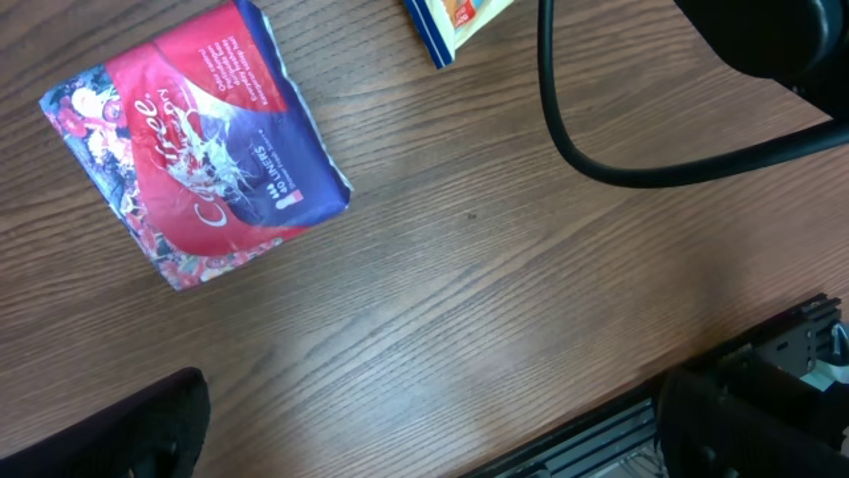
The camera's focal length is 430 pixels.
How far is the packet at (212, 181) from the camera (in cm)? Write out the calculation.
True size ~ 12.6 cm
Edges: (144, 44), (251, 258)
Apparent size = sqrt((251 - 144)**2 + (258 - 44)**2) = 239 px
Distance from the camera = focal length * true size / apparent size = 430 * 12.6 / 239 = 22.7 cm
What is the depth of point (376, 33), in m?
0.30
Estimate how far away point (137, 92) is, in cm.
22.2
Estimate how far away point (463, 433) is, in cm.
40.7
